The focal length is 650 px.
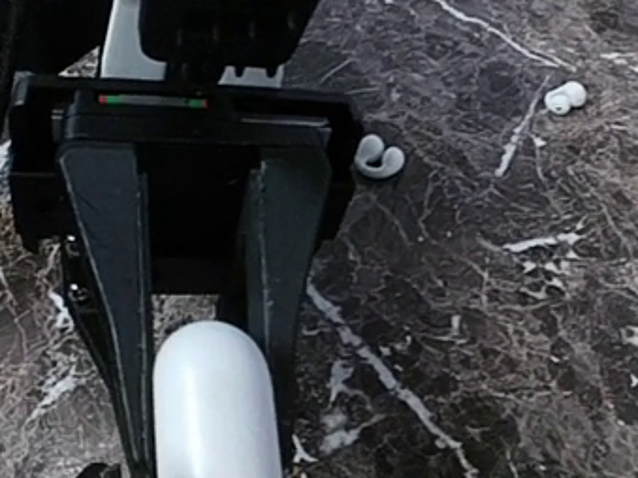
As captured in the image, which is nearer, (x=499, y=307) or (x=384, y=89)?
(x=499, y=307)

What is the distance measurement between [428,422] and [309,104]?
0.132m

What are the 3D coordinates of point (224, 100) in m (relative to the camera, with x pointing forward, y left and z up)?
(0.172, 0.026, 0.038)

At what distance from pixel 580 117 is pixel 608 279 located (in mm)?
132

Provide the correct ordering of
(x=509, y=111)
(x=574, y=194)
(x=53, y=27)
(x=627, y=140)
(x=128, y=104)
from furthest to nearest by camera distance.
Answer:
(x=509, y=111), (x=627, y=140), (x=574, y=194), (x=53, y=27), (x=128, y=104)

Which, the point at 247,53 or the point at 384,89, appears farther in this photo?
the point at 384,89

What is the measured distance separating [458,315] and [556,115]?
16.9 cm

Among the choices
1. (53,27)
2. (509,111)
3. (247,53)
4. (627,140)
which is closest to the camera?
(247,53)

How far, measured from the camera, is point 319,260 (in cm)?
30.9

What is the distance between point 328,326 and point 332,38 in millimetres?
267

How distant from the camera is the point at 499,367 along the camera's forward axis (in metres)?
0.255

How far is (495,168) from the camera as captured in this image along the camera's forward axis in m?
0.345

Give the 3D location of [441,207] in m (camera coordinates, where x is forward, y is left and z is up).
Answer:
(0.327, -0.063, 0.015)

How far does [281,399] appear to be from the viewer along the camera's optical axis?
142 mm

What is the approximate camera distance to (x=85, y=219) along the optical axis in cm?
14.2

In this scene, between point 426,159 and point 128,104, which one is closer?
point 128,104

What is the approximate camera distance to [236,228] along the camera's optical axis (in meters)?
0.189

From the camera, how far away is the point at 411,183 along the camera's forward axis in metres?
0.343

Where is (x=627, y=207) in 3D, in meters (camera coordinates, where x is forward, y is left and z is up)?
(0.311, -0.161, 0.013)

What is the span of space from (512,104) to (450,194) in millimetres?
97

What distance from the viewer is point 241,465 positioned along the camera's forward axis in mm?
113

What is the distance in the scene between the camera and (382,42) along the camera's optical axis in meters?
0.459

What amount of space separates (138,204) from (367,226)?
0.617 ft
